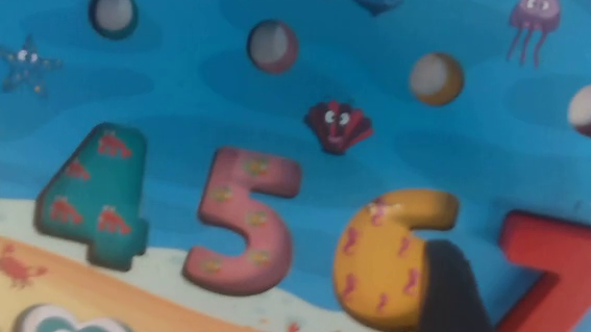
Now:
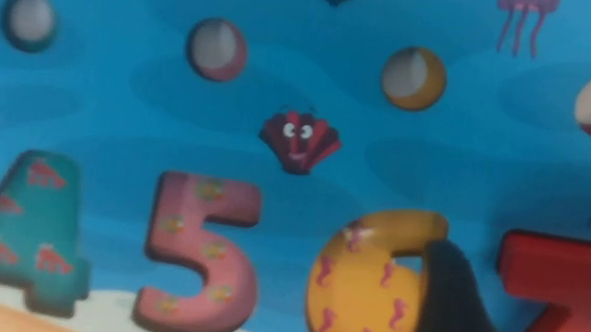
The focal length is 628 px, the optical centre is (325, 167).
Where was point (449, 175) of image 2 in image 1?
[462, 161]
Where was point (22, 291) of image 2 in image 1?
[85, 247]
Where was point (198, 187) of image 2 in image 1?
[247, 163]
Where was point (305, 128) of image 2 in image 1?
[344, 116]
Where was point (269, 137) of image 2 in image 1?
[312, 122]
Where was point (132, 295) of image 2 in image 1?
[184, 252]
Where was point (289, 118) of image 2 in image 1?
[330, 106]
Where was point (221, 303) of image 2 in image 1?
[260, 264]
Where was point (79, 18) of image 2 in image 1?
[157, 14]
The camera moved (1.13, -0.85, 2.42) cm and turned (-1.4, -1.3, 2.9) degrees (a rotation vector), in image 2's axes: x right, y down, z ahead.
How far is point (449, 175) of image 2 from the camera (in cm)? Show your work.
In image 1: (462, 161)
Lens distortion: small
Without the rotation = (462, 161) rotated by (1.4, 1.3, -2.9) degrees = (476, 138)
Disparity in y = 138 - 175 = -37 px
Pixels from centre = 138 - 167 = -29 px
Depth = (focal length * move down - pixels from centre * move ahead) / disparity = (628 * (-0.85) - (-29) * 2.42) / (-37) = (-533.8 - (-70.18)) / (-37) = -463.62 / (-37) = 12.5 cm
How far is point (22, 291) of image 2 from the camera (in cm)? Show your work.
In image 1: (85, 247)
Lens distortion: small
Without the rotation = (85, 247) rotated by (1.4, 1.3, -2.9) degrees = (106, 242)
Disparity in x = 106 - 22 = 84 px
Pixels from centre = 106 - 325 = -219 px
Depth = (focal length * move right - pixels from centre * move ahead) / disparity = (628 * 1.13 - (-219) * 2.42) / 84 = (709.64 - (-529.98)) / 84 = 1239.62 / 84 = 14.8 cm
